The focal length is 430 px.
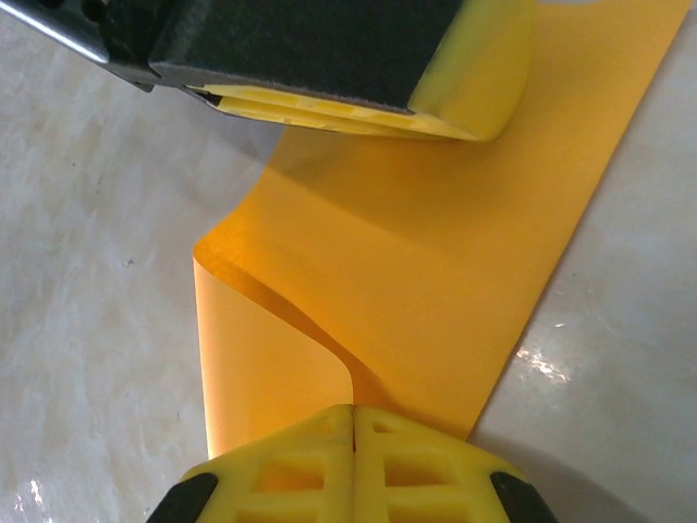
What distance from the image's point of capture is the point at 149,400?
149mm

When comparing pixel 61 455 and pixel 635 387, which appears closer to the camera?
pixel 635 387

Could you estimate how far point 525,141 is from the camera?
0.328 ft

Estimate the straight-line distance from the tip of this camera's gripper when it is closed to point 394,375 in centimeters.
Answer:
1.6

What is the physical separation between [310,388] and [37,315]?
175 millimetres

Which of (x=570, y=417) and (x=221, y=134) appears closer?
(x=570, y=417)

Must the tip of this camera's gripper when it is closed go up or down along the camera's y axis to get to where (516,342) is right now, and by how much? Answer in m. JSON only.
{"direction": "up", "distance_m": 0.019}

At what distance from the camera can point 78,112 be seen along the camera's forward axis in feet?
0.799

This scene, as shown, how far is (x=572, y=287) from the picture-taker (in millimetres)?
88

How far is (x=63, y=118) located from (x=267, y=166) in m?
0.189

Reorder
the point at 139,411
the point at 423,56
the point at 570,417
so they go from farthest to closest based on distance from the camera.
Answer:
the point at 139,411
the point at 570,417
the point at 423,56

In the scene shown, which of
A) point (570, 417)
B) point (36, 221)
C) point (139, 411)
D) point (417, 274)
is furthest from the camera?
point (36, 221)

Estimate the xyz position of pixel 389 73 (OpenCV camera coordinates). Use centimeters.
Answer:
(0.6, -2.7, 6.1)

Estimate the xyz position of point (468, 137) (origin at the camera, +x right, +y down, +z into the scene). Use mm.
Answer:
(23, -25, 83)

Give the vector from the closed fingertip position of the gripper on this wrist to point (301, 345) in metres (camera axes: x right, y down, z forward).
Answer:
(-0.013, -0.014, 0.022)

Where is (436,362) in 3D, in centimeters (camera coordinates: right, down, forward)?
(2.0, 2.2, 9.8)

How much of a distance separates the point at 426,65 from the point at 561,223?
5.0cm

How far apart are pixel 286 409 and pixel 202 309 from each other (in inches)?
1.92

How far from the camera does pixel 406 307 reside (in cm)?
10.4

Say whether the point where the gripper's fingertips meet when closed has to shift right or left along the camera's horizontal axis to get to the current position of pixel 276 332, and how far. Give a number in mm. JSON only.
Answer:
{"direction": "left", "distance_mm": 21}

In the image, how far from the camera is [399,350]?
102 mm

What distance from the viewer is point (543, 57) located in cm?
10.3

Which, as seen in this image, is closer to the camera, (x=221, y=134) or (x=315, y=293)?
(x=315, y=293)

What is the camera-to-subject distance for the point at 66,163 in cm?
23.5

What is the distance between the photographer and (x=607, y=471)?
78mm

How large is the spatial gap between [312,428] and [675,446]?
0.064m

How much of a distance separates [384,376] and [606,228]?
58 mm
